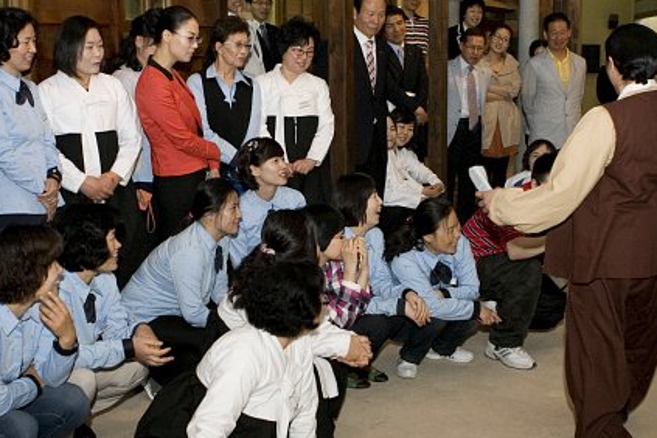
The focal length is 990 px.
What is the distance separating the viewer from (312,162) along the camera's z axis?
575 cm

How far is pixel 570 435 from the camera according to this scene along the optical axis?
423cm

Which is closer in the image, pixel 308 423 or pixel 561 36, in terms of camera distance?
pixel 308 423

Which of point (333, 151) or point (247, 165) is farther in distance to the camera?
point (333, 151)

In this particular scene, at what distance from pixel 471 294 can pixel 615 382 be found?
1.47 metres

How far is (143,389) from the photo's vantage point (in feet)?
15.4

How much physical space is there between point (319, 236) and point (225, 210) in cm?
41

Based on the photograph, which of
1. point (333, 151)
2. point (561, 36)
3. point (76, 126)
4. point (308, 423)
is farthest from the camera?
point (561, 36)

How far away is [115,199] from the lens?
504 cm

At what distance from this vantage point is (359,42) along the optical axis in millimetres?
6559

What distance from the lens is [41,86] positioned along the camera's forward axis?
4.73m

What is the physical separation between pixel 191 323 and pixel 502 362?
178 cm

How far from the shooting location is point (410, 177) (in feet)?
21.2

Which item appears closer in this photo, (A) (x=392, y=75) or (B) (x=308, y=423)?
(B) (x=308, y=423)

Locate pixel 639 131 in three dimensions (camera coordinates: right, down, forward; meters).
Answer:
(1.09, -0.31, 3.54)

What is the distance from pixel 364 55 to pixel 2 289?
388cm

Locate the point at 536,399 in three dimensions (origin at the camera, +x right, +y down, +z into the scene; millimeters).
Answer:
(972, 846, 4658)

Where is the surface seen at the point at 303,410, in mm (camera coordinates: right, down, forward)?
(-89, 682, 3519)

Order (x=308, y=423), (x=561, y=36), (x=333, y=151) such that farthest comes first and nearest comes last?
1. (x=561, y=36)
2. (x=333, y=151)
3. (x=308, y=423)

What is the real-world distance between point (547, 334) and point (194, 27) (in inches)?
103

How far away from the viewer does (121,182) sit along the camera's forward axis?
16.0 ft

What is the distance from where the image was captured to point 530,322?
534 cm

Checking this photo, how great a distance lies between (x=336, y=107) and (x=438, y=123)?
5.02 feet
